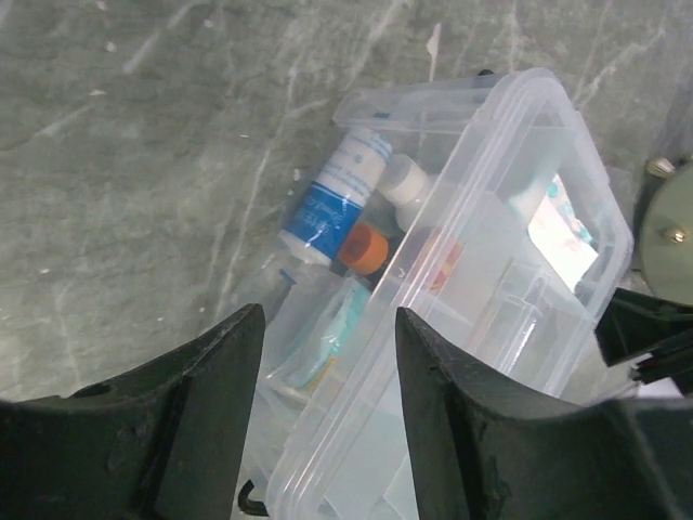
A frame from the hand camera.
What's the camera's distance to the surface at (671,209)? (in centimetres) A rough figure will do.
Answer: Depth: 52 centimetres.
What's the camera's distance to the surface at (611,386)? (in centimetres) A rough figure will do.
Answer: Depth: 71 centimetres.
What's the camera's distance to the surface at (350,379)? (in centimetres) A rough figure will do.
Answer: Depth: 15 centimetres.
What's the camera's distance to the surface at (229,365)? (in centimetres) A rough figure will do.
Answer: Depth: 11 centimetres.
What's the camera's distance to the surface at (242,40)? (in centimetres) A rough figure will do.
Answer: Depth: 22 centimetres.
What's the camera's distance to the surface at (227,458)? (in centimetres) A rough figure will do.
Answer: Depth: 11 centimetres.
